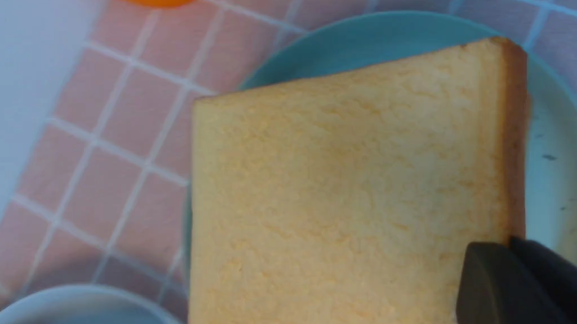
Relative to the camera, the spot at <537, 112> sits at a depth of 25 centimetres.
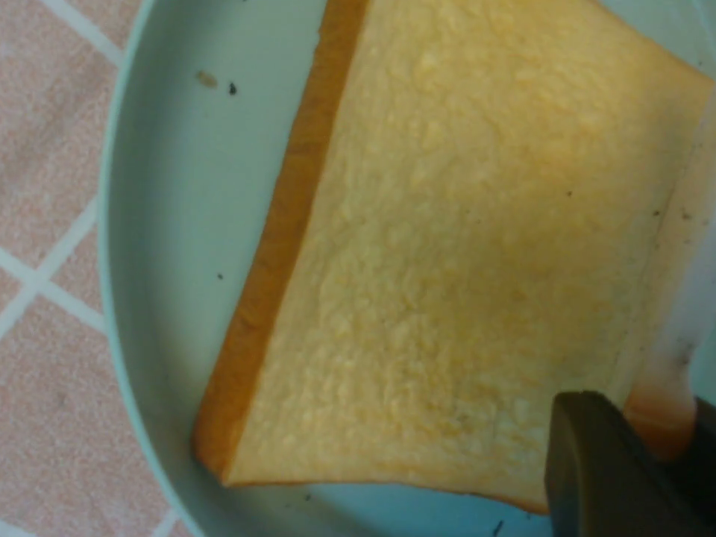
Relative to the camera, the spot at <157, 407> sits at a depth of 12 centimetres.
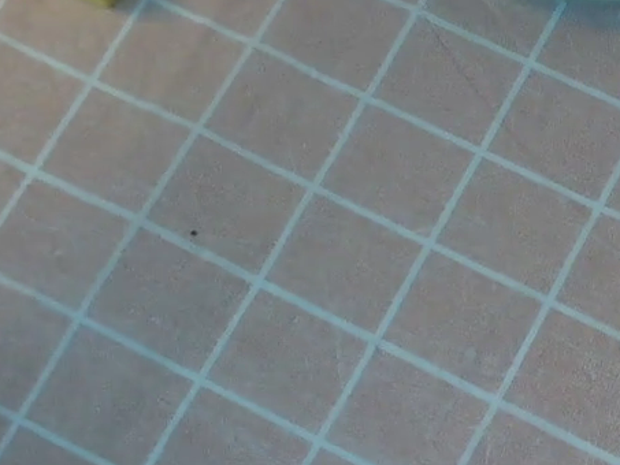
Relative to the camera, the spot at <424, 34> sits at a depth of 47 centimetres.
